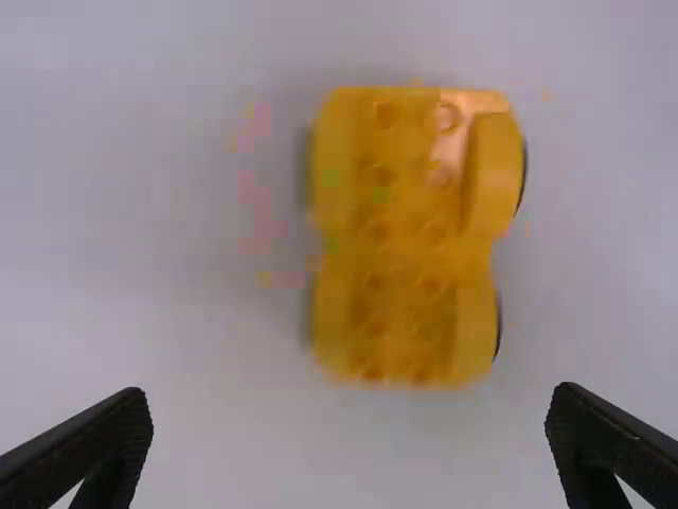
From the fingertips, the distance to the yellow vehicle comes to 4.7 cm.
